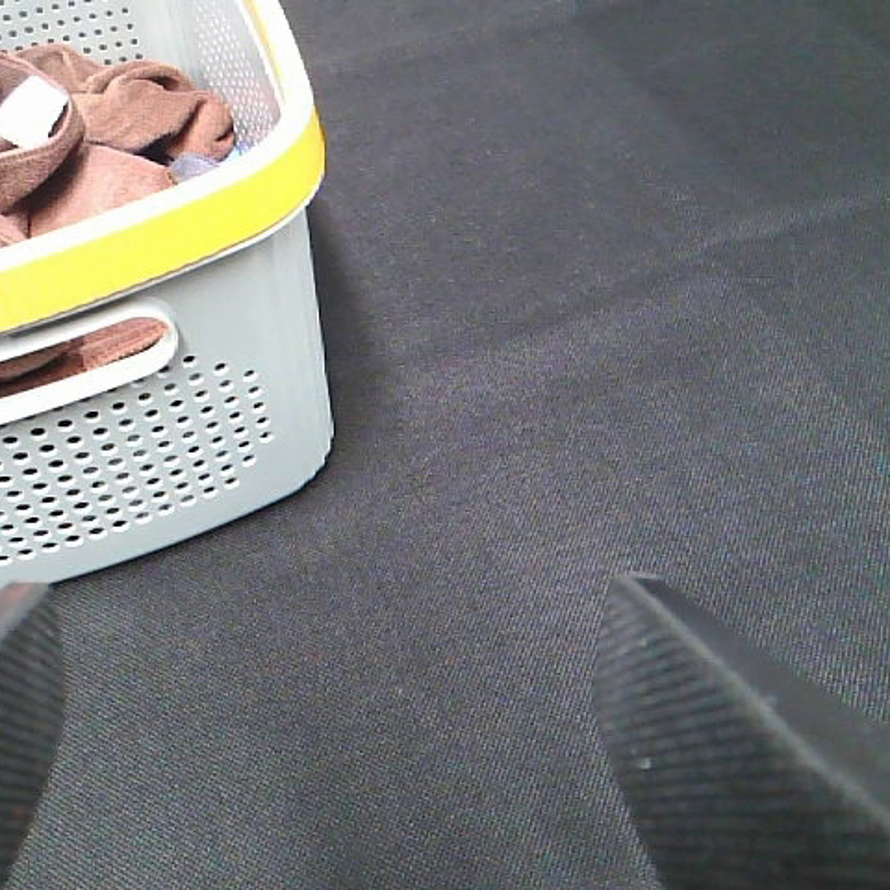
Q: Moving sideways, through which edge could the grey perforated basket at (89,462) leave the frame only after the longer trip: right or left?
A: Right.
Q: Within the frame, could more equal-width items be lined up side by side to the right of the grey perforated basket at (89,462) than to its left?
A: Yes.
